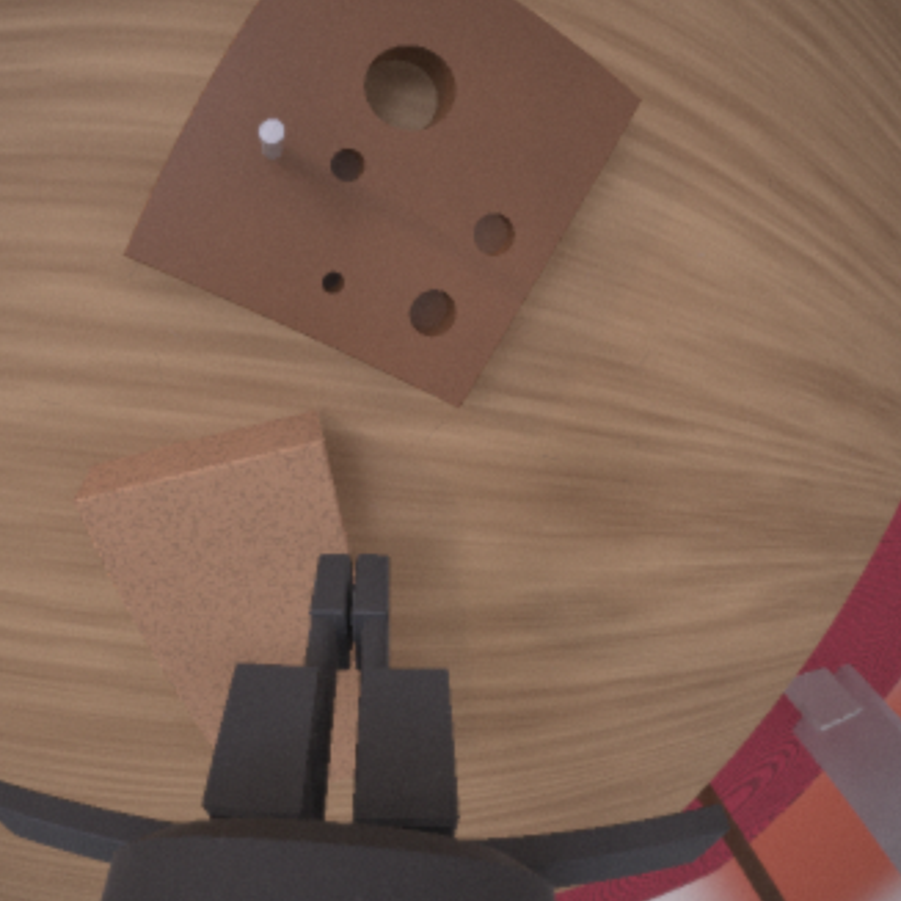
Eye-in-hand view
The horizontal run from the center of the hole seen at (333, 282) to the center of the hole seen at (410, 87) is 5.1 cm.
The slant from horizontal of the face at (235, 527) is 0 deg.
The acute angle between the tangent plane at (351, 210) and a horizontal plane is 0 deg.
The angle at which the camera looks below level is 59 deg.
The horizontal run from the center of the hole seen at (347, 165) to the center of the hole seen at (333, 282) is 2.8 cm.
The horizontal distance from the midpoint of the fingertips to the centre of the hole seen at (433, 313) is 6.5 cm.
